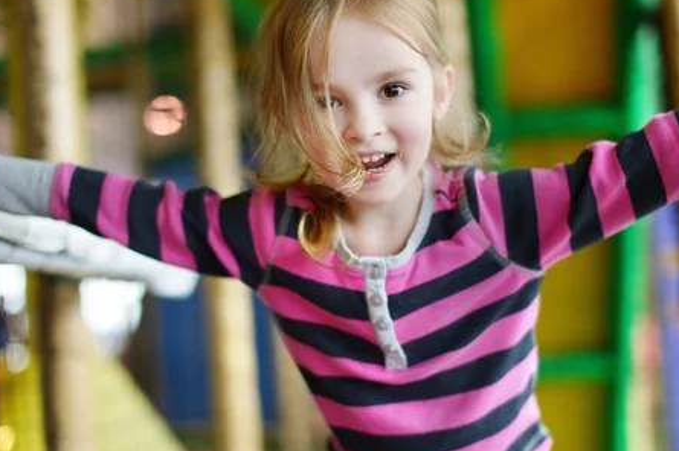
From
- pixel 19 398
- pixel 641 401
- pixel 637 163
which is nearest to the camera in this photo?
pixel 637 163

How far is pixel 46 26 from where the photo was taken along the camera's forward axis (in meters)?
0.91

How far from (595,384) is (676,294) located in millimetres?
617

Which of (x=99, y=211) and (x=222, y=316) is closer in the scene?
(x=99, y=211)

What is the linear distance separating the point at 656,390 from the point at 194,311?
1.82 m

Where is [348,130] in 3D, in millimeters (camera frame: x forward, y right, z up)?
(722, 8, 84)

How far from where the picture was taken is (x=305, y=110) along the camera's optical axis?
2.37 feet

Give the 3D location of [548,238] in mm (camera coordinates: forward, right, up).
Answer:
(753, 194, -12)

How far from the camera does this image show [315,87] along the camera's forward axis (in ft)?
2.39

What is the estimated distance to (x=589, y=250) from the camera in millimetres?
1846

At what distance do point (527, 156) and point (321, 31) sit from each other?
1.22m

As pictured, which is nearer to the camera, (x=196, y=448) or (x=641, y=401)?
(x=641, y=401)

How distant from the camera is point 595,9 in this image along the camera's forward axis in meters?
1.71

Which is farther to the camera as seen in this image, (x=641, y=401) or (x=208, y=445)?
(x=208, y=445)

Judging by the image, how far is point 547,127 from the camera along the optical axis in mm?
1783

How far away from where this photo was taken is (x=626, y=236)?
177cm

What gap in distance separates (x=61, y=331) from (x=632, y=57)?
1.31m

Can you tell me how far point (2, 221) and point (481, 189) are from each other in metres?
0.46

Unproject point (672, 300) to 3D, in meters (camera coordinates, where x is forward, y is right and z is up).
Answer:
(2.37, 0.97, -0.22)

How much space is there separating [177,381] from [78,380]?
2.52m

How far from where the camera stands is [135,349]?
3.27 meters

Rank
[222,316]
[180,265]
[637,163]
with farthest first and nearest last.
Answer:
[222,316], [180,265], [637,163]

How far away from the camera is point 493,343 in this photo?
80cm
